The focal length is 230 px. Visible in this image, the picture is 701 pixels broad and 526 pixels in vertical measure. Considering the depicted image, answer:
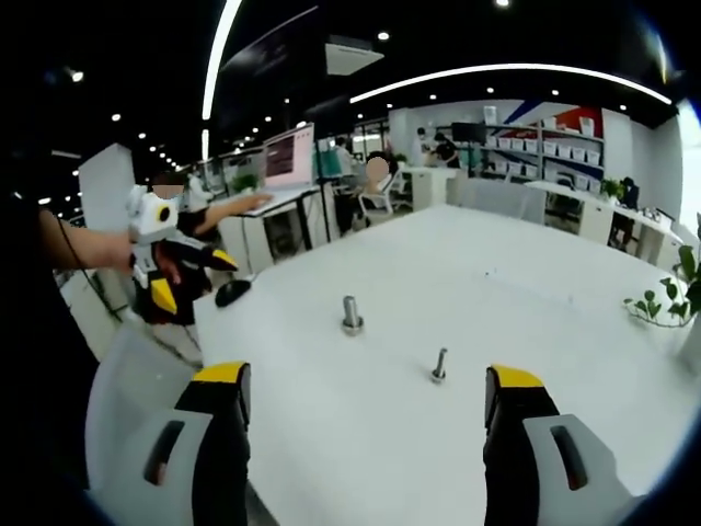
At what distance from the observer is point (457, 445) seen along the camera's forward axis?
181mm

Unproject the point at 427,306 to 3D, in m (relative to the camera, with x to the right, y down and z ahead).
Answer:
(0.128, 0.071, 0.417)

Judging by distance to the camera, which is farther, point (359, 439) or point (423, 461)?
point (359, 439)

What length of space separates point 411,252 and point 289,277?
336 mm

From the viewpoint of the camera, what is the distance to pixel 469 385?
9.93 inches

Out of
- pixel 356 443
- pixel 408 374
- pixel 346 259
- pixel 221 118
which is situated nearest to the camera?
pixel 356 443

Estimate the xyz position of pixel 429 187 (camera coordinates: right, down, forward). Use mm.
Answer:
(977, -1103, 2966)

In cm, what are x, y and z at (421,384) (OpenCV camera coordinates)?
(8.1, 15.1, 26.9)

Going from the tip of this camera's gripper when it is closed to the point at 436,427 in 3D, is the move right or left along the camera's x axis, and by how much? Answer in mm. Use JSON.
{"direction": "right", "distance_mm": 84}

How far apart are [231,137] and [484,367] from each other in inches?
202.17

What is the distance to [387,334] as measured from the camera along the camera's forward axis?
0.36m

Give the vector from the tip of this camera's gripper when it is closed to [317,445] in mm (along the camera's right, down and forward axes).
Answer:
(-51, 138, 78)

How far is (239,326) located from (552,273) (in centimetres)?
74.0

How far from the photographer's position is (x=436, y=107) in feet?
11.70

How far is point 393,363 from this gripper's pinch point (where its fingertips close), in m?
0.20

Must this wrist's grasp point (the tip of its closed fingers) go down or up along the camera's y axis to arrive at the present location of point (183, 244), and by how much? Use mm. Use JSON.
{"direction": "up", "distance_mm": 97}

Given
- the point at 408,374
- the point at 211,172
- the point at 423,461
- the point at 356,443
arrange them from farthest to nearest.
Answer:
the point at 211,172 > the point at 408,374 > the point at 356,443 > the point at 423,461

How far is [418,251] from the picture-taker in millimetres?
644

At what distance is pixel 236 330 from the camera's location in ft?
1.32

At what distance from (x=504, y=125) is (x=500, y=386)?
175.88 inches

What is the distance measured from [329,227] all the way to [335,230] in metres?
0.13

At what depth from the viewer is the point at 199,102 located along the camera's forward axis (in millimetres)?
2437

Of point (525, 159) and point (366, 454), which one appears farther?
point (525, 159)

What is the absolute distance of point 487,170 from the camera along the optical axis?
334.8cm

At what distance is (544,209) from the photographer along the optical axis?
0.76 metres

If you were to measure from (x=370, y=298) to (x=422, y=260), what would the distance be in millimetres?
210
